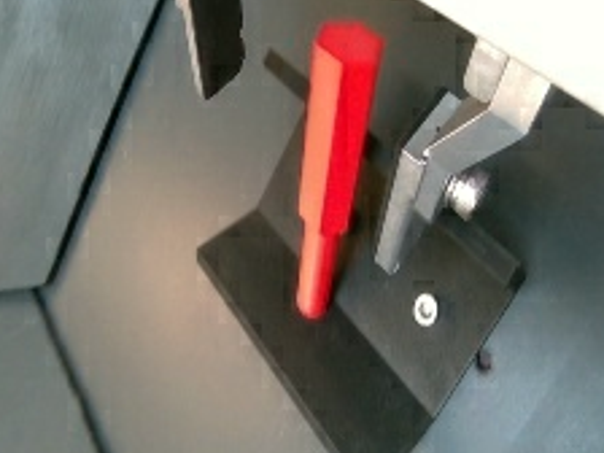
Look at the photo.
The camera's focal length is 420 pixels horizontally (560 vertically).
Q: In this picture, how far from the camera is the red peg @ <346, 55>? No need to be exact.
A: 0.13 m.
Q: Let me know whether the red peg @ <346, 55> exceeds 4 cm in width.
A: No.
